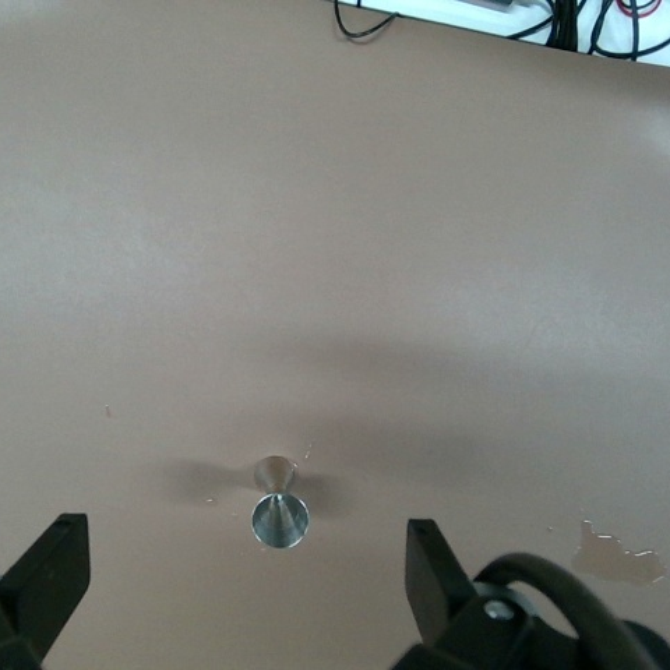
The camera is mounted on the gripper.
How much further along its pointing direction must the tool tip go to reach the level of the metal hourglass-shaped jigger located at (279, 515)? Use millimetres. 296mm
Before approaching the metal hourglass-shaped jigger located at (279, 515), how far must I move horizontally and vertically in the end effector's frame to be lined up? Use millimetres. right: 8mm / down: 116mm
